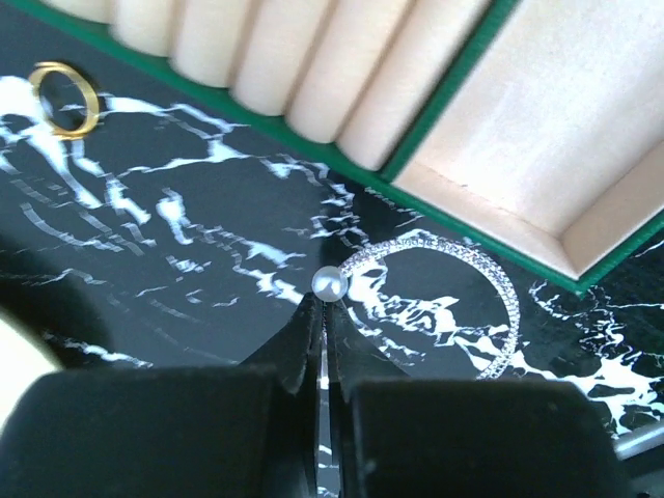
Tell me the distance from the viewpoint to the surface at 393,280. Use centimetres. 16cm.
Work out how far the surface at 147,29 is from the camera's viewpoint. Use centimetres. 10cm.
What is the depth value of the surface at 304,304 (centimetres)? 13cm.
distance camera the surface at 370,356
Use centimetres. 9cm.
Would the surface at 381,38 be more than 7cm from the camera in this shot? Yep.
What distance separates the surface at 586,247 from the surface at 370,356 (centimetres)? 7cm.
